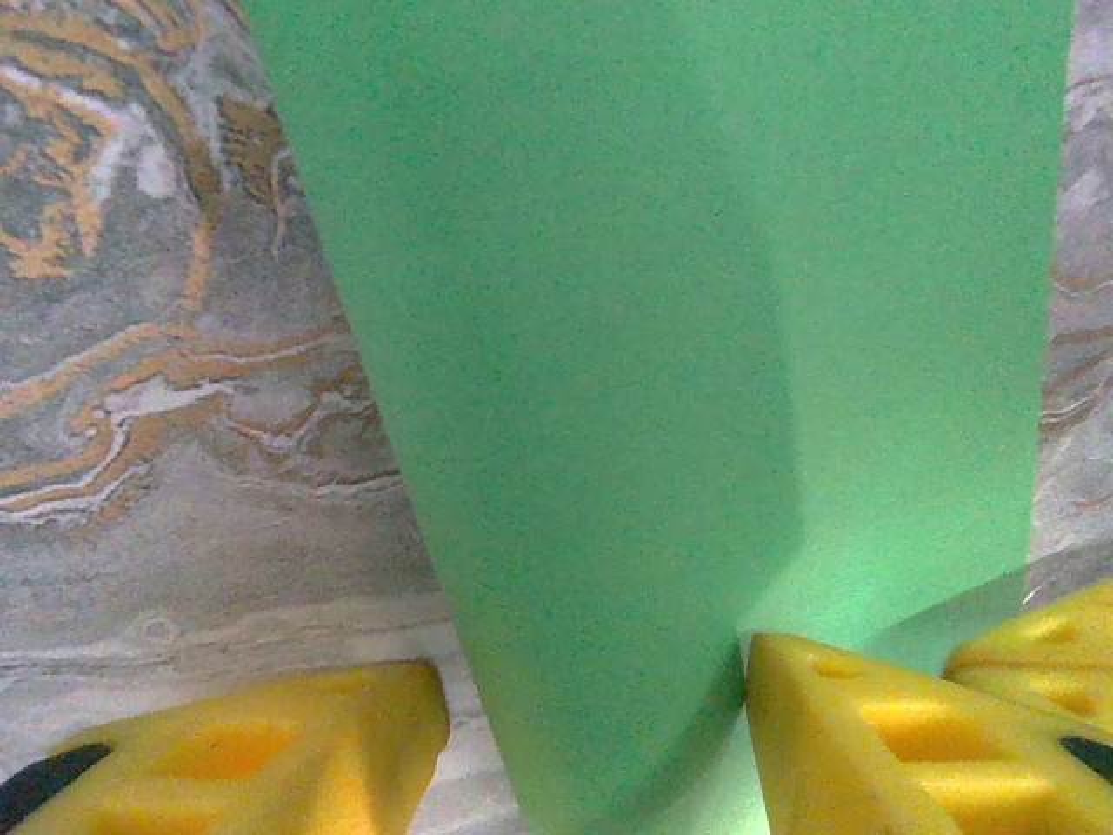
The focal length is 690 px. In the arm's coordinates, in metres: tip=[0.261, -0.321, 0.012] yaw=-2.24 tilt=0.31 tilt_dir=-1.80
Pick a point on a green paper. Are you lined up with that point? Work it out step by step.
Green paper: at (689, 270)
Spot straight below the gripper: (574, 675)
Error right in the image ≈ 0.013 m
Error up in the image ≈ 0.053 m
Image right, in the arm's axes = (cos(yaw), sin(yaw)) = (cos(-2.24), sin(-2.24)) = (-0.620, -0.784)
Image up, in the arm's axes = (-sin(yaw), cos(yaw)) = (0.784, -0.620)
Move = error right × image right + error up × image up = 0.013 × (-0.620, -0.784) + 0.053 × (0.784, -0.620) = (0.033, -0.043) m
Target = tip + move = (0.261, -0.321) + (0.033, -0.043) = (0.294, -0.364) m
Distance to move = √(0.033² + (-0.043)²) = 0.054 m
Lined up (within 0.02 m)? 0.054 ≥ 0.02, so no
